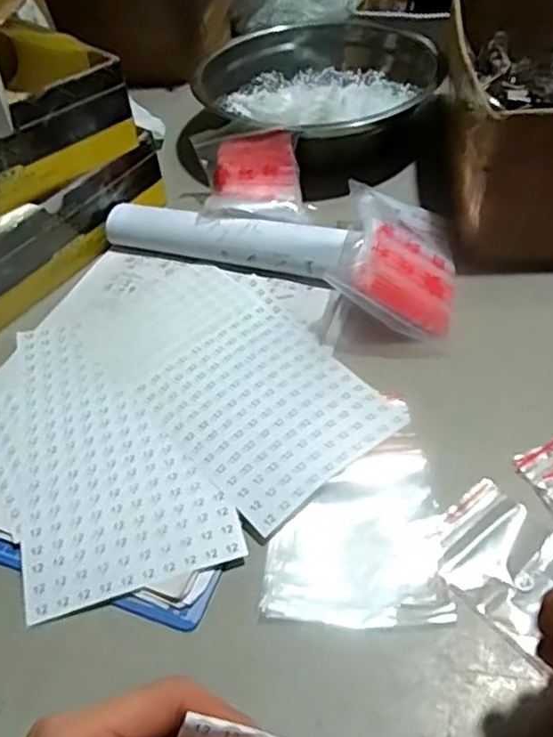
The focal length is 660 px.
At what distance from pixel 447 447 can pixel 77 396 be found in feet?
0.827

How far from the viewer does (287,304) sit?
505mm

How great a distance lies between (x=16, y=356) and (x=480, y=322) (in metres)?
0.347

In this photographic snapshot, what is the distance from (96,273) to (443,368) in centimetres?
29.3

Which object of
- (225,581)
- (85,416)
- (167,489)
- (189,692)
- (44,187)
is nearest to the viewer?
(189,692)

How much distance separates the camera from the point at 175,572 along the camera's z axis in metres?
0.367

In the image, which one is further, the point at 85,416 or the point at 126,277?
the point at 126,277

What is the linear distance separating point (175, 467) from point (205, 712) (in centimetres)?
16.8

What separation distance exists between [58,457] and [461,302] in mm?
316

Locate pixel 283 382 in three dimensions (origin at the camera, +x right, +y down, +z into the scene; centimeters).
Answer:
(0.5, 0.9, 45.0)

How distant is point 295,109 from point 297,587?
0.482m

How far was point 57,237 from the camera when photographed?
0.536 metres

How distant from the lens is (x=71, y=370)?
0.478 meters

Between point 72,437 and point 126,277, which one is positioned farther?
point 126,277

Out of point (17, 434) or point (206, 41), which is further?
point (206, 41)

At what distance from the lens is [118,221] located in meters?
0.559

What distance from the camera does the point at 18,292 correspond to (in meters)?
0.526

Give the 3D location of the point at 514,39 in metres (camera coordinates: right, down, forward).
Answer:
(0.246, -0.341, 0.683)

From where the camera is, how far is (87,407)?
45.6cm

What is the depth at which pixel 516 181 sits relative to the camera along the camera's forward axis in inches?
19.08

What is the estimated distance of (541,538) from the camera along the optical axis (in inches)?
14.55

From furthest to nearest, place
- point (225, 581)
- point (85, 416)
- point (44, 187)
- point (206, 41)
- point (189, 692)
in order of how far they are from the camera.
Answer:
1. point (206, 41)
2. point (44, 187)
3. point (85, 416)
4. point (225, 581)
5. point (189, 692)

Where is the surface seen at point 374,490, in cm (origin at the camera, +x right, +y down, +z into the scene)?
(5.8, 7.3, 39.6)
